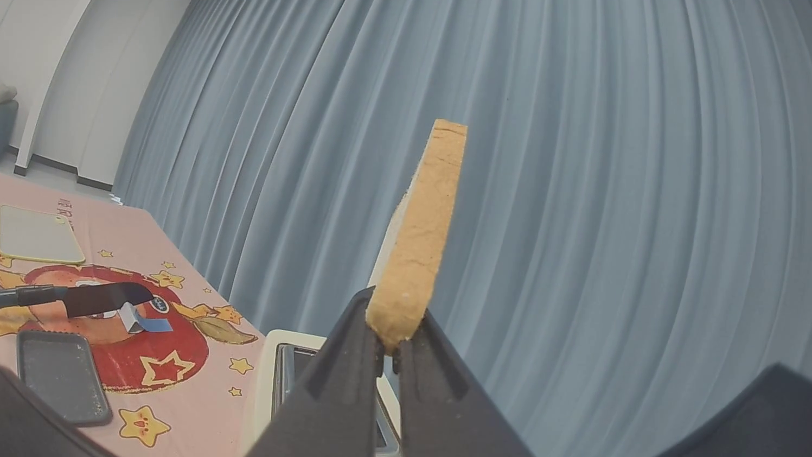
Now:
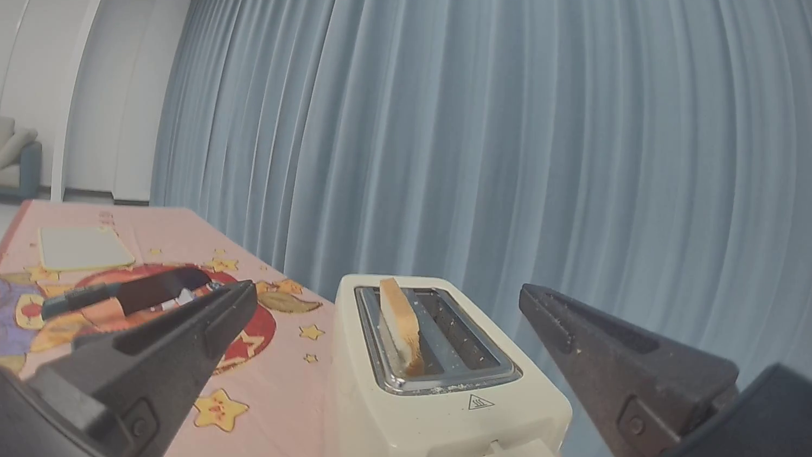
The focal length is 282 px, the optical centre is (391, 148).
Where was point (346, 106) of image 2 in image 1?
[320, 136]
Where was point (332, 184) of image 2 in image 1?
[294, 211]
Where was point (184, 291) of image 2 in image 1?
[127, 304]
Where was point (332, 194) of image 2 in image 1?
[292, 220]
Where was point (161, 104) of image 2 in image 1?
[144, 91]
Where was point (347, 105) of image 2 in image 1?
[321, 136]
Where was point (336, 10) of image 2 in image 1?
[329, 39]
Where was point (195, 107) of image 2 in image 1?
[176, 103]
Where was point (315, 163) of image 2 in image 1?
[281, 186]
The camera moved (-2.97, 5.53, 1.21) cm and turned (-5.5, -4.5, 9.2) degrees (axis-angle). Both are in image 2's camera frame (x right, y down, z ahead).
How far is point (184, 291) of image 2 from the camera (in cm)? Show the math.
In image 1: (127, 304)
Lens distortion: too large to triangulate
Depth ≈ 36.2 cm
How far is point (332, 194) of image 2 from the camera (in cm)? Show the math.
In image 1: (292, 220)
Lens distortion: small
Corrected for the turn = (292, 220) rotated by (5.5, 4.5, -9.2) degrees = (328, 203)
Parallax in y = 203 − 194 = 9 px, too small to triangulate
Depth ≈ 116.5 cm
